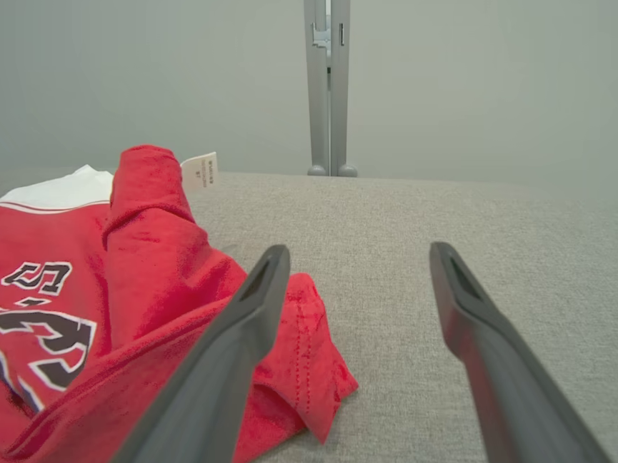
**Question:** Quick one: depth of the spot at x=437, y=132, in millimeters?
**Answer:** 682 mm

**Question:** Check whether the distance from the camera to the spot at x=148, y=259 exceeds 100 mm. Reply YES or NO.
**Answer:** YES

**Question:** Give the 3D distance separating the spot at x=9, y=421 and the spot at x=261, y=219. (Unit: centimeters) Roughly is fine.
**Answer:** 22 cm

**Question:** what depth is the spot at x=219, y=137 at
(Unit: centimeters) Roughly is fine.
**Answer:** 75 cm

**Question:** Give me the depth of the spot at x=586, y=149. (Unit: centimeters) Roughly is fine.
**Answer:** 65 cm

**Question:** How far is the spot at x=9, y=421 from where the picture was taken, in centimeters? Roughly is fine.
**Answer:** 16 cm

